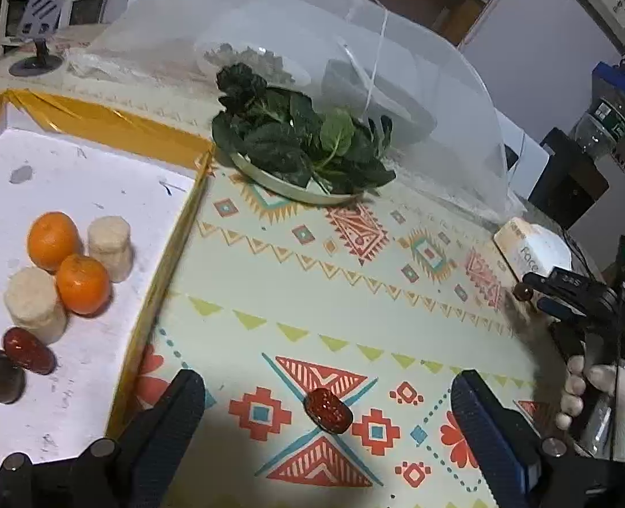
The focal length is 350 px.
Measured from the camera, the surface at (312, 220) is 33.1 cm away.
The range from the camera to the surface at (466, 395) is 9.2 cm.
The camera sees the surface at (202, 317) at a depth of 21.6 cm.
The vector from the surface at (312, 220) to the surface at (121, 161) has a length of 18.7 cm.
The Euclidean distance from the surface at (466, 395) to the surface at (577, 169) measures 172.0 cm.
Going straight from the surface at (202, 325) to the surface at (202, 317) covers 0.6 cm.
